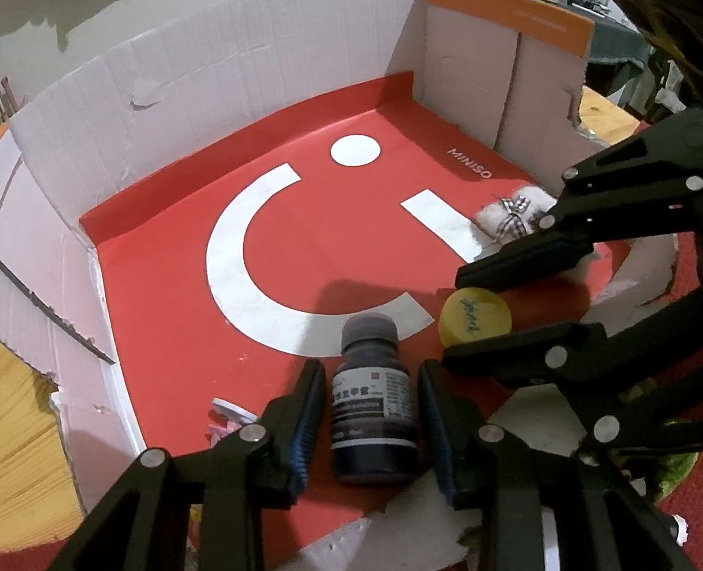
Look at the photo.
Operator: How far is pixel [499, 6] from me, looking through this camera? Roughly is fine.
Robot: 14 cm, roughly.
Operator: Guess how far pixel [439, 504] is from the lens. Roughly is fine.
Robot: It's about 9 cm away.
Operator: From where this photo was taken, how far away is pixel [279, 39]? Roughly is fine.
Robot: About 17 cm.
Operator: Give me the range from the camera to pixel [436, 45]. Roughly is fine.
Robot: It's 21 cm away.
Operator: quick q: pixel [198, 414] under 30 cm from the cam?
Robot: yes
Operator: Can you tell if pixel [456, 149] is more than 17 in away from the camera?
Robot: no
